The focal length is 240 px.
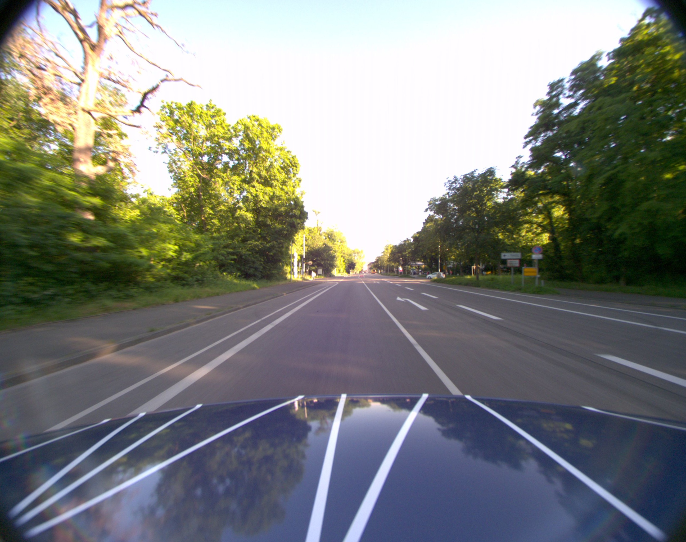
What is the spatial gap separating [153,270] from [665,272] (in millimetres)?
33266

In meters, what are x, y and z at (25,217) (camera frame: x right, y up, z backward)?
(-10.88, 1.90, -8.22)

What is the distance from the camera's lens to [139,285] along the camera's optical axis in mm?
11155

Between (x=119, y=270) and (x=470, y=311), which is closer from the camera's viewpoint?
(x=470, y=311)

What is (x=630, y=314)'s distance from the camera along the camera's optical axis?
938cm

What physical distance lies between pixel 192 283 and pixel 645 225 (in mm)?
26292

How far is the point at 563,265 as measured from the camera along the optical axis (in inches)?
914

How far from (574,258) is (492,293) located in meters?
11.1

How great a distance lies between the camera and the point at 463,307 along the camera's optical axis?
10.2 m

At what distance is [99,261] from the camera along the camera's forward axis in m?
8.30

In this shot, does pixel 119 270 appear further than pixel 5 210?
Yes

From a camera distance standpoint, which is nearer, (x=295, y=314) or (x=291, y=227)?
(x=295, y=314)

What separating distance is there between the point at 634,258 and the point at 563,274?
23.3 ft

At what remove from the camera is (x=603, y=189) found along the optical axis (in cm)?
1796

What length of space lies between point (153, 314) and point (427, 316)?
10412mm

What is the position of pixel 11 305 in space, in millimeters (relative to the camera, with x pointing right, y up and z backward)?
(-9715, -935, -7036)

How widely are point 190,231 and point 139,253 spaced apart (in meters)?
3.62

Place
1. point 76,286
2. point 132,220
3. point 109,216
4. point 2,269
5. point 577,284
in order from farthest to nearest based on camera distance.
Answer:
point 577,284
point 132,220
point 109,216
point 76,286
point 2,269

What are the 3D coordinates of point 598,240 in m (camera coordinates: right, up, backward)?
(18.93, 2.46, -17.95)

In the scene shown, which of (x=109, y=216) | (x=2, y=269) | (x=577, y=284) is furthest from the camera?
(x=577, y=284)

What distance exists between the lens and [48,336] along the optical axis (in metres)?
6.31

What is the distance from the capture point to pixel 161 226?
1409cm

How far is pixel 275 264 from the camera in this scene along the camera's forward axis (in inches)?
1199
